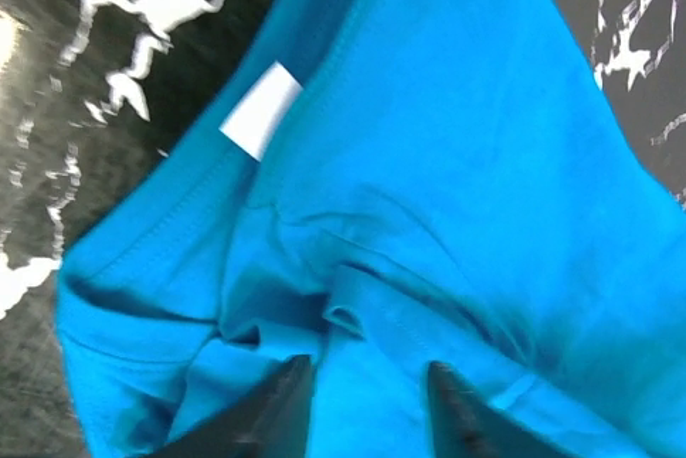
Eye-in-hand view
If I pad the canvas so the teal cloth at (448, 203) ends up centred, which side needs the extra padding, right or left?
Right.

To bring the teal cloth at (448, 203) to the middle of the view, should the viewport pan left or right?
Right.

